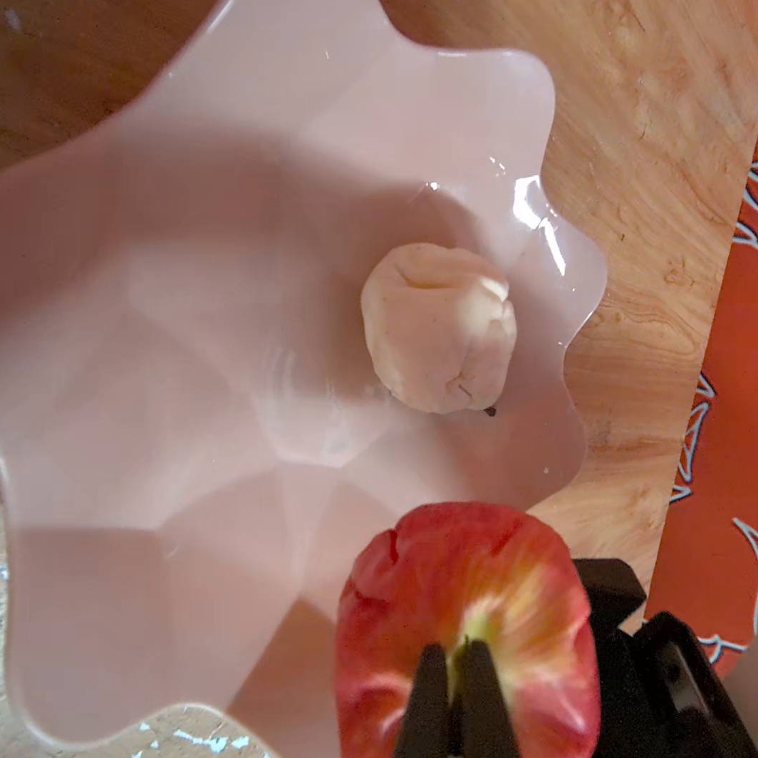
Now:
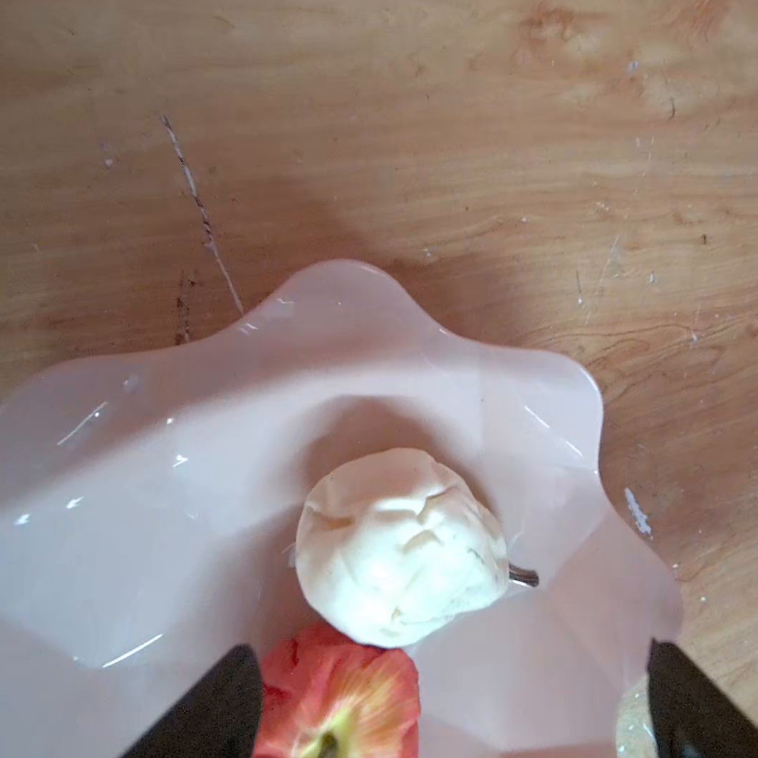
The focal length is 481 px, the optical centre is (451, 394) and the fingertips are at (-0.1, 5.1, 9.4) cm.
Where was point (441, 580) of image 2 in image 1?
[490, 366]
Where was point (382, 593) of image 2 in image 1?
[467, 352]
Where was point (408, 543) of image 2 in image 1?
[491, 322]
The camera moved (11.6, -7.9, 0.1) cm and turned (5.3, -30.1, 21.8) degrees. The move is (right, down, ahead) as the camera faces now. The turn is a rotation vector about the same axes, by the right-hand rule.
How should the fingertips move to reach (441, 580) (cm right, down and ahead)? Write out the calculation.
Match in image 1: (490, 366)
Lens distortion: small
Corrected for the turn = (490, 366) rotated by (-5.3, 30.1, -21.8) degrees = (768, 339)
Shift in x = 768 - 441 = 327 px
Pixels from centre = 768 - 451 = 317 px
Depth = (focal length · move right - pixels from centre · move ahead) / shift = (481 · 11.6 - 317 · 0.1) / 327 = (5579.6 - 31.7) / 327 = 5547.9 / 327 = 17.0 cm
Right of the camera ≈ -0.4 cm
Down from the camera ≈ 6.1 cm
Offset = (right, down, depth) - fingertips = (-0.4, 6.1, 17.0) - (-0.1, 5.1, 9.4) = (-0.3, 1.0, 7.6) cm
Between the fingers? no
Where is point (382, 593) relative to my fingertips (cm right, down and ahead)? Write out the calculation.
Match in image 1: (467, 352)
Lens distortion: small
Corrected for the turn = (467, 352) rotated by (-5.3, 30.1, -21.8) degrees = (731, 336)
Shift in x = 731 - 382 = 349 px
Pixels from centre = 731 - 451 = 280 px
Depth = (focal length · move right - pixels from centre · move ahead) / shift = (481 · 11.6 - 280 · 0.1) / 349 = (5579.6 - 28) / 349 = 5551.6 / 349 = 15.9 cm
Right of the camera ≈ -2.3 cm
Down from the camera ≈ 6.2 cm
Offset = (right, down, depth) - fingertips = (-2.3, 6.2, 15.9) - (-0.1, 5.1, 9.4) = (-2.2, 1.1, 6.5) cm
Between the fingers? no
